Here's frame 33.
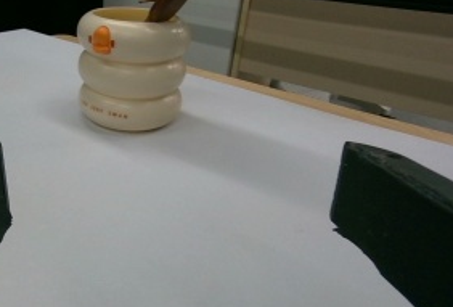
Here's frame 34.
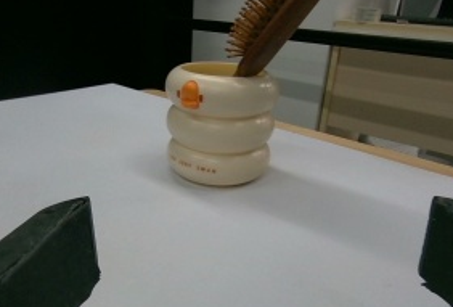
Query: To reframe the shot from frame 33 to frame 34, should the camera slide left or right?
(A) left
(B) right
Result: A
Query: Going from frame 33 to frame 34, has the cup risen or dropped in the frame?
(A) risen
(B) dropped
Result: B
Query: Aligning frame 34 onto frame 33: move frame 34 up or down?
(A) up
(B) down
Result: A
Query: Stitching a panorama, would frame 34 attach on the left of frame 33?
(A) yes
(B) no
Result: A
